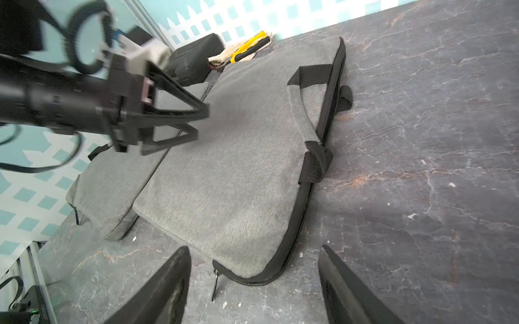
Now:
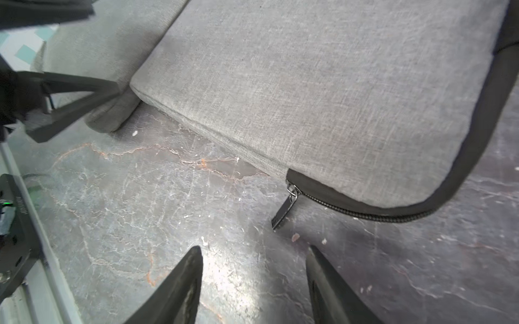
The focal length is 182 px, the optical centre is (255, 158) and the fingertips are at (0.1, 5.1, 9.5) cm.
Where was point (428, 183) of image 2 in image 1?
[263, 262]
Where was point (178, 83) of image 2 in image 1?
[160, 205]
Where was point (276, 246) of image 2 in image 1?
[214, 313]
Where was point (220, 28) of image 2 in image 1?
[186, 167]
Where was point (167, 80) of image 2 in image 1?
[154, 203]
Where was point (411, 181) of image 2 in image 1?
[256, 261]
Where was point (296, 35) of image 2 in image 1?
[222, 173]
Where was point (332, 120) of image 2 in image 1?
[231, 228]
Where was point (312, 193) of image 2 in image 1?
[222, 274]
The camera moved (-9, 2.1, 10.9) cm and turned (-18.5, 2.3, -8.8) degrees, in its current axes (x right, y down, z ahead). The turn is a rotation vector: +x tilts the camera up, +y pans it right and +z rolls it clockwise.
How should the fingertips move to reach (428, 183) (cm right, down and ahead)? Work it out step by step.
Same point in image 1: (263, 262)
Lens distortion: small
Corrected for the turn = (263, 262) rotated by (18.5, -2.3, 8.8) degrees = (245, 194)
Parallax in x = 245 − 428 = -183 px
Pixels from centre = 245 − 255 = -10 px
Depth = (focal length × move right − pixels from centre × move ahead) ÷ parallax = (182 × (-9) − (-10) × 10.9) ÷ (-183) = (-1638 − (-109)) ÷ (-183) = -1529 ÷ (-183) = 8.4 cm
Right of the camera = (x − centre x) × depth ÷ focal length = (428 − 255) × 8.4 ÷ 182 = 8.0 cm
Down from the camera = (y − centre y) × depth ÷ focal length = (183 − 158) × 8.4 ÷ 182 = 1.2 cm
From the fingertips = (right, down, depth) − fingertips = (8.0, 1.2, 8.4) − (0.1, 5.1, 9.5) = (7.9, -3.9, -1.1) cm
Between the fingers? no
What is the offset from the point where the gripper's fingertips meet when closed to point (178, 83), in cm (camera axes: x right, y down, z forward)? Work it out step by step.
Same point in image 1: (160, 205)
Lens distortion: small, but non-square pixels can throw off triangulation
Depth by eye ≈ 18.4 cm
Right of the camera ≈ -7.8 cm
Down from the camera ≈ -7.1 cm
From the fingertips = (right, down, depth) − fingertips = (-7.8, -7.1, 18.4) − (0.1, 5.1, 9.5) = (-7.9, -12.2, 8.9) cm
Between the fingers? no
